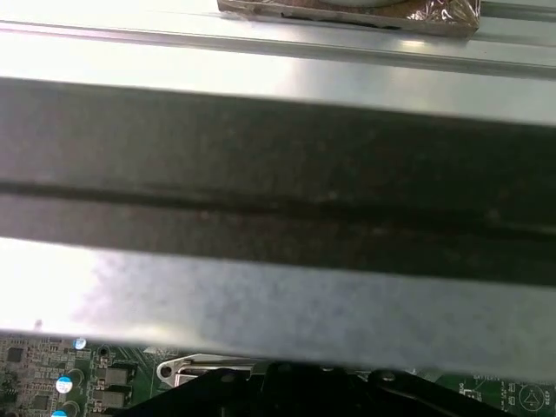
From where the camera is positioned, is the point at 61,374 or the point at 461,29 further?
the point at 461,29

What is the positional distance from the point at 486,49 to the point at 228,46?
0.16 metres

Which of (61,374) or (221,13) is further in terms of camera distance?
(221,13)

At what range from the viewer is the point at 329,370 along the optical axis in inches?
4.45

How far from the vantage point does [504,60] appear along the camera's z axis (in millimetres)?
212

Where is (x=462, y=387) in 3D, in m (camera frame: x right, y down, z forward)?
(0.092, 0.086, 0.167)

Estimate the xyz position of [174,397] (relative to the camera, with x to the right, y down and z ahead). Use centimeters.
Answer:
(-2.8, 5.1, 9.4)

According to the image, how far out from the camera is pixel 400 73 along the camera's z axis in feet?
0.69

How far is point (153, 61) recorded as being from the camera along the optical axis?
0.21 m

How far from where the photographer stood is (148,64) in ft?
0.69

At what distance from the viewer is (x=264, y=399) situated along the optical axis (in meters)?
0.09

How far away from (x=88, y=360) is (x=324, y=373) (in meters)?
0.12

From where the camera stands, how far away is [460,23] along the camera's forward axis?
0.20 metres

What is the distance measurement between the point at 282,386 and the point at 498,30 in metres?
0.24

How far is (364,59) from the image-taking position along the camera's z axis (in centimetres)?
21.3

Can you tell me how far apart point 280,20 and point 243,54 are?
0.103ft

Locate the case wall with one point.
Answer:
[278, 173]
